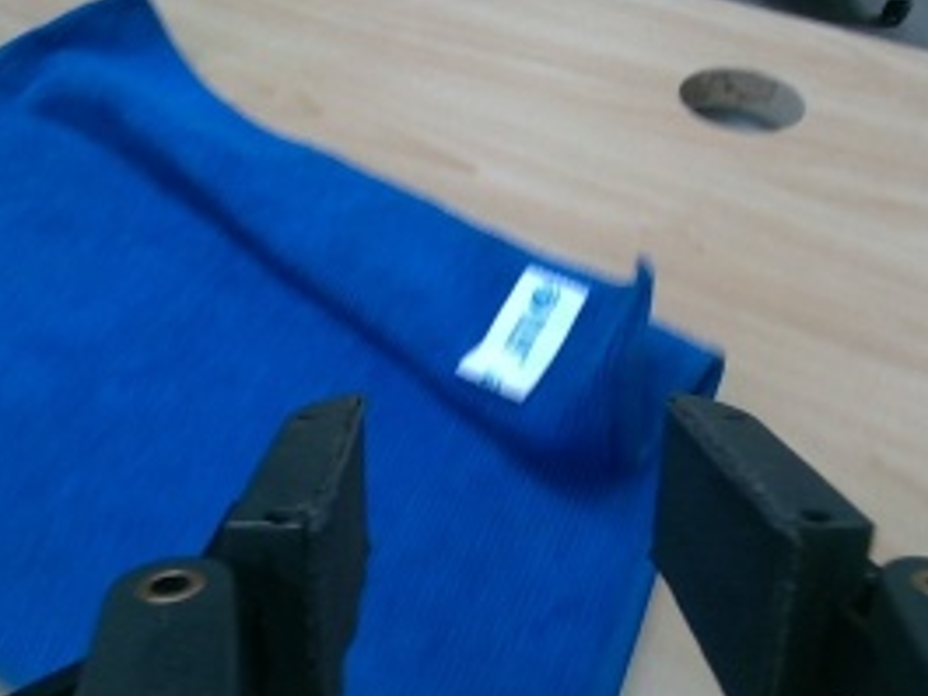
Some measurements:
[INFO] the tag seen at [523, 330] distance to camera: 19.2 cm.
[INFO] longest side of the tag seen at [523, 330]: 3.5 cm.
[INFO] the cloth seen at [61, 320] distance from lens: 22.1 cm.
